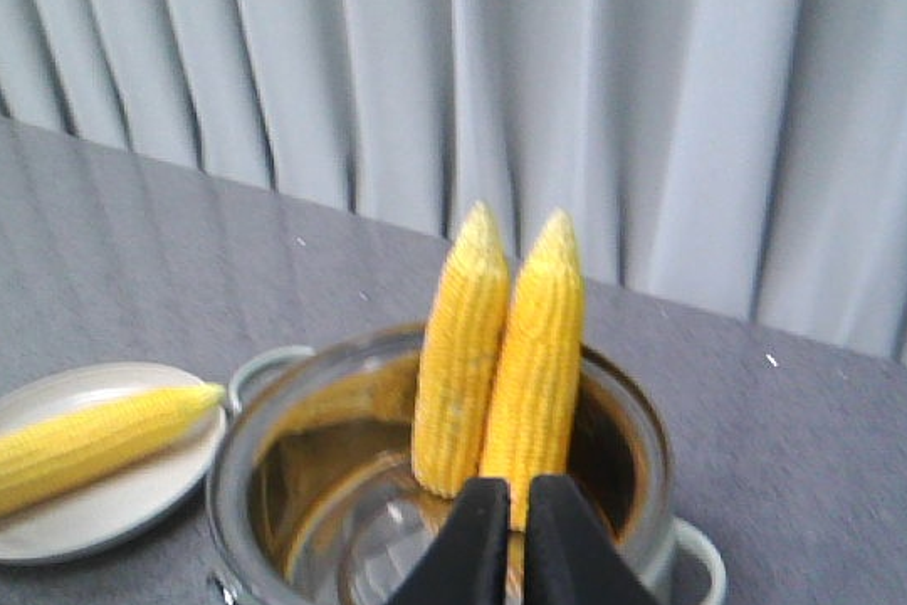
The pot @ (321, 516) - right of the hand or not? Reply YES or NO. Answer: NO
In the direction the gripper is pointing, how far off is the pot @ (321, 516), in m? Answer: 0.319
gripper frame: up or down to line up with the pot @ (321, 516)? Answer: down
